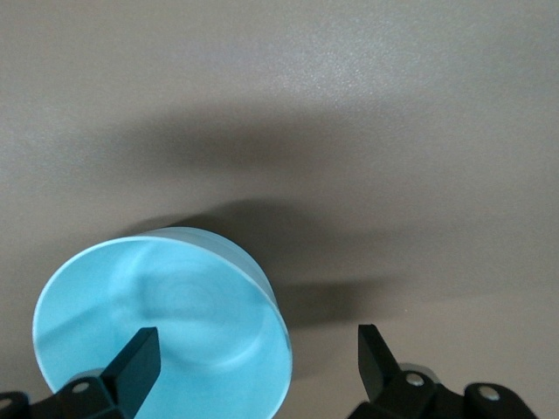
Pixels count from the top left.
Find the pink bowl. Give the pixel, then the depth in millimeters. No pink bowl in view, so I can't say.
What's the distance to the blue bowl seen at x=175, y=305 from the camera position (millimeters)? 194 mm
